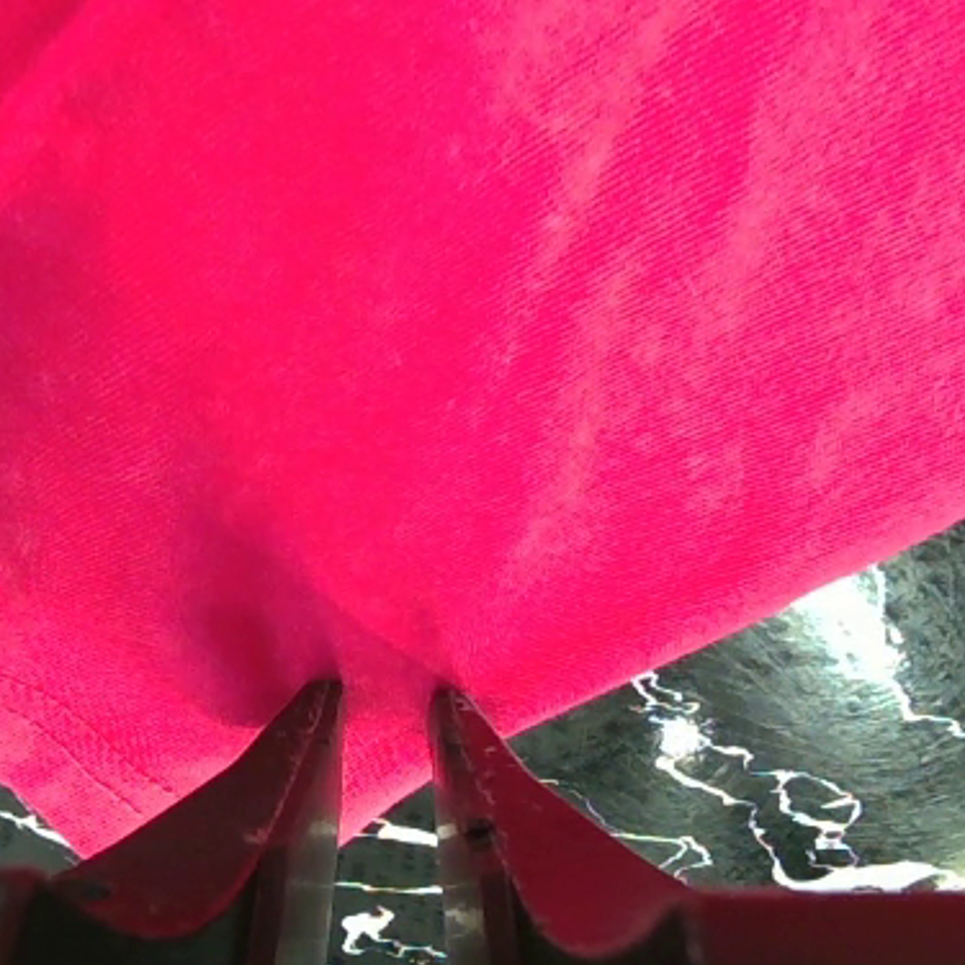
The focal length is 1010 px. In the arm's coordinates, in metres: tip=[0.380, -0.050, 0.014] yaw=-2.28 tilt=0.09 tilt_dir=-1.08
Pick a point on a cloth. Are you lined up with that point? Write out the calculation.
Cloth: pixel (99, 351)
Where the gripper would land: (384, 710)
Offset right in the image ≈ -0.028 m
Offset up in the image ≈ 0.065 m
Image right, in the arm's axes = (cos(yaw), sin(yaw)) = (cos(-2.28), sin(-2.28)) = (-0.651, -0.759)
Image up, in the arm's axes = (-sin(yaw), cos(yaw)) = (0.759, -0.651)
Move = offset right · image right + offset up · image up = -0.028 · (-0.651, -0.759) + 0.065 · (0.759, -0.651) = (0.068, -0.021) m
Goal = tip + move = (0.380, -0.050) + (0.068, -0.021) = (0.448, -0.071) m
Distance to move = √(0.068² + (-0.021)²) = 0.071 m
Lined up (within 0.02 m)? 0.071 ≥ 0.02, so no
